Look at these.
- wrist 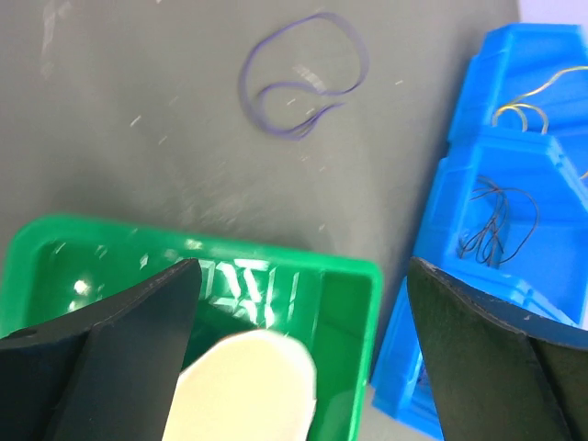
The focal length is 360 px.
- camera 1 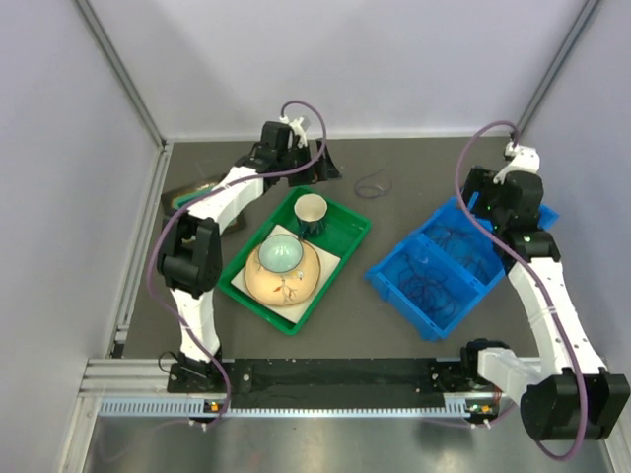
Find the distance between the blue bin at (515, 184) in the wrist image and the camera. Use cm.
Approximately 43.4 centimetres.
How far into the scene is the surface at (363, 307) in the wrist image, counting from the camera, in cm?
The depth is 29.8 centimetres.
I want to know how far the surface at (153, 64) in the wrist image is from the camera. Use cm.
It's about 24.4 centimetres away.
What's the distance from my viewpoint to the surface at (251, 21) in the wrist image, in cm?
28.4 centimetres.
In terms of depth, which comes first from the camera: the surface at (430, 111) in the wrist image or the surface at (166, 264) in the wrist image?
The surface at (166, 264) in the wrist image is closer to the camera.
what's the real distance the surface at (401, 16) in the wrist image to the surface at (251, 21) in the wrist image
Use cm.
Somewhere around 19.3 centimetres.
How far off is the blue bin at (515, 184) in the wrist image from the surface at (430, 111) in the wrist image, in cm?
13.8 centimetres or so.
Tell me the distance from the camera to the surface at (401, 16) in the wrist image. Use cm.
Around 38.7 centimetres.
